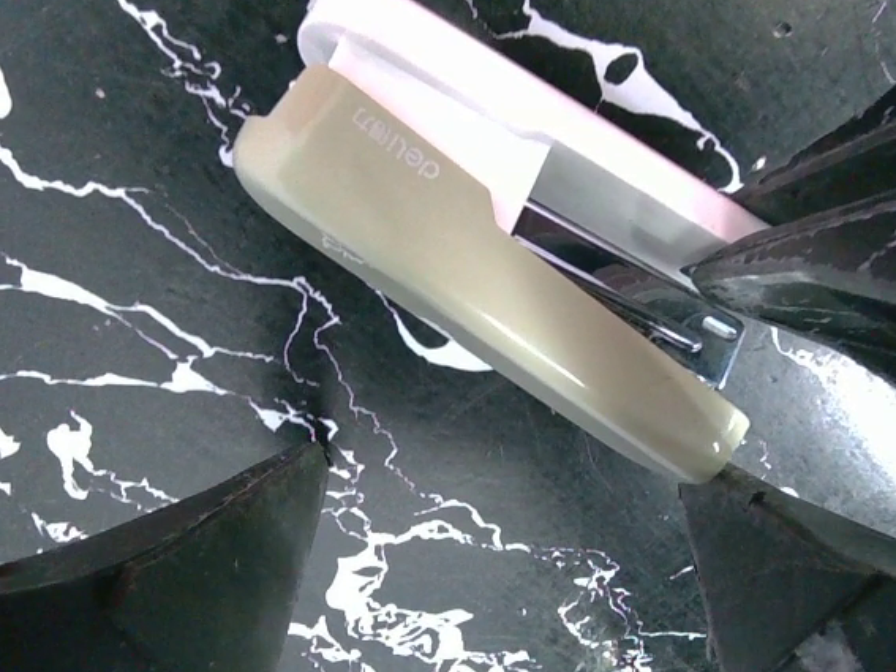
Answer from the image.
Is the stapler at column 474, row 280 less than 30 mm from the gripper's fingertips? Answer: nope
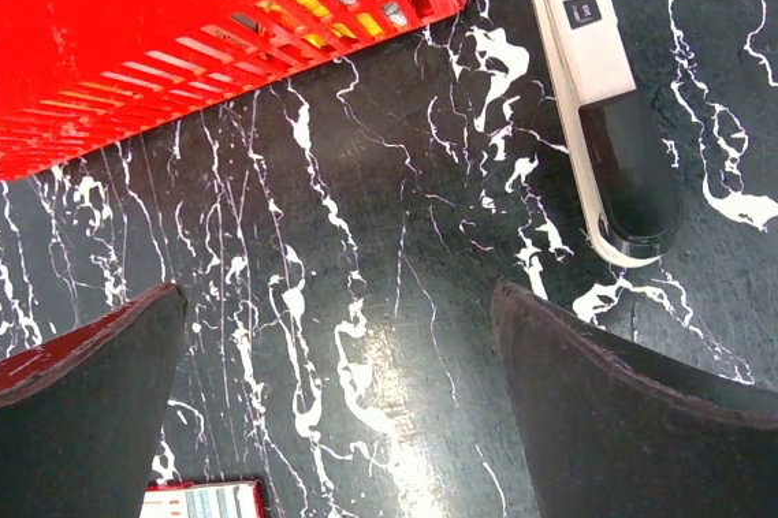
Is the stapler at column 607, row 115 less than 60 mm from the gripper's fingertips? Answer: nope
